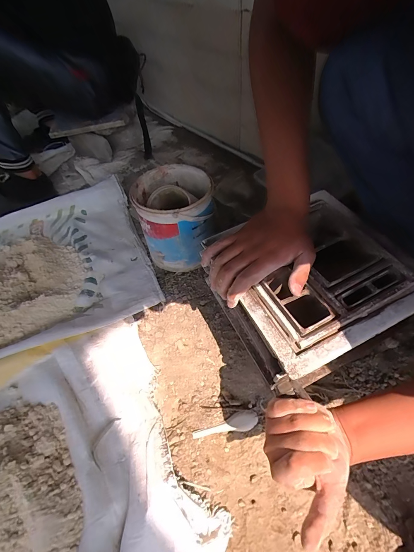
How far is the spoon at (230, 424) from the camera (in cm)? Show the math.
Edges: (193, 432), (258, 423)
True size across the line of sight ≈ 11.2 cm
Size in the image = √((258 - 193)² + (432 - 423)²) = 66 px
Focal length ≈ 280 px
Distance from the camera = focal length × true size / size in the image = 280 × 11.2 / 66 = 47.5 cm
